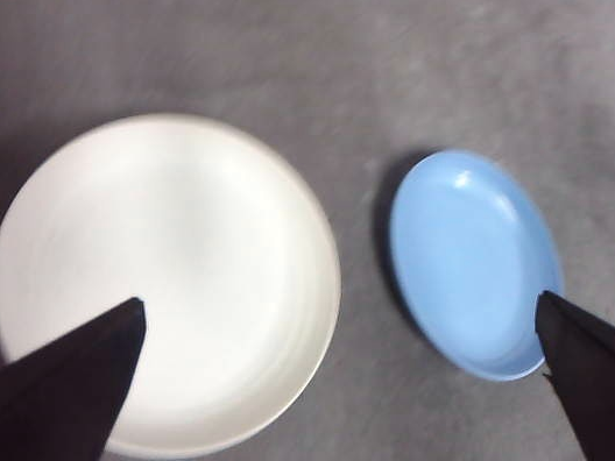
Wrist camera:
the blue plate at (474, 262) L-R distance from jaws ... Right: 5 inches
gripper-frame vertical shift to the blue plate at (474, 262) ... Down: 6 inches
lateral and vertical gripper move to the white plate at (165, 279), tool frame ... Left: 4 inches, down: 4 inches
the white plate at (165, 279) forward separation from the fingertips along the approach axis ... 7 inches
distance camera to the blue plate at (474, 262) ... 19 inches
